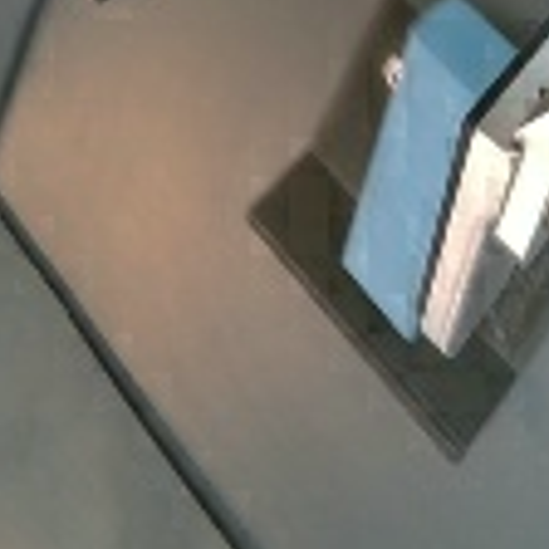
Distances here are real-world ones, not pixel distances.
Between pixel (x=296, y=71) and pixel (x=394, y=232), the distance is 3.9 inches.
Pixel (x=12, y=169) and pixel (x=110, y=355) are 4.3 inches apart.
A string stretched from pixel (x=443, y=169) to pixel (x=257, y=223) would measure 3.9 inches.
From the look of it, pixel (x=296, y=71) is 14.4 inches from the camera.
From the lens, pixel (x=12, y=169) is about 18.2 inches away.
